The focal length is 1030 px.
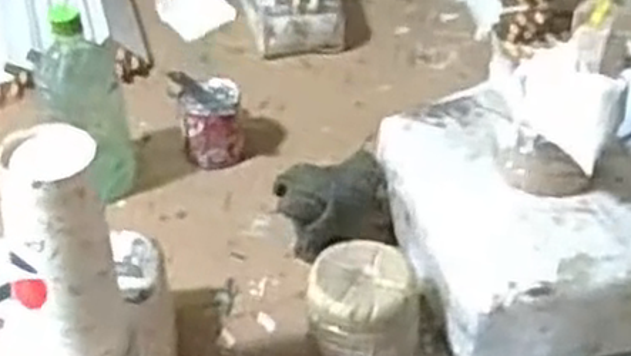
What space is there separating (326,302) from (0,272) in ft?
0.881

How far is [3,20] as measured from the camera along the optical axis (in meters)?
1.247

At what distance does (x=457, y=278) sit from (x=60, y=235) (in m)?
0.342

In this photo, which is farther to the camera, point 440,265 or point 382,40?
point 382,40

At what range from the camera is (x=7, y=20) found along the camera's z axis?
4.095 feet

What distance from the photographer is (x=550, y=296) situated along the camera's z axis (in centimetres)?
82.6

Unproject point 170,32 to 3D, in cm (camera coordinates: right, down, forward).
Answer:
(-18.9, -19.0, 134.0)

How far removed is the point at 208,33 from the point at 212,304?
531 millimetres

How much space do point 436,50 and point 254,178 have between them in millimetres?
325

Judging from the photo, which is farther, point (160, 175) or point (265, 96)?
point (265, 96)

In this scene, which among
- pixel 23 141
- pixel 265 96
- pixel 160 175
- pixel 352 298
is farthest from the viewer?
pixel 265 96

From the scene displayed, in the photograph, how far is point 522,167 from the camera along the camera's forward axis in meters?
0.913

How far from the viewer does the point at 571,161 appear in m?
0.870

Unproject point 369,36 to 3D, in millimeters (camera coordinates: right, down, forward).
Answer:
(67, -178, 1315)

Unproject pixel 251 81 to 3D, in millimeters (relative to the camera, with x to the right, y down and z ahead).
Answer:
(-77, -116, 1246)

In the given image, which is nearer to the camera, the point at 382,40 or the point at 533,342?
the point at 533,342

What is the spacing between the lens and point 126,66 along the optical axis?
122.6 centimetres

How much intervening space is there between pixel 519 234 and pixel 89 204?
373 millimetres

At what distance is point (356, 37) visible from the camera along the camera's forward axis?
1.310 meters

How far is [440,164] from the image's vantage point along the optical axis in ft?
3.111

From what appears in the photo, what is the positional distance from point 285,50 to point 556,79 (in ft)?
1.508

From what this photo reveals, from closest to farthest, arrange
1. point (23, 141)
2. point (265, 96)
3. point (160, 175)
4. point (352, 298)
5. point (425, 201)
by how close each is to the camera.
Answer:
1. point (23, 141)
2. point (352, 298)
3. point (425, 201)
4. point (160, 175)
5. point (265, 96)

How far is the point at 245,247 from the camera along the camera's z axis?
1009mm
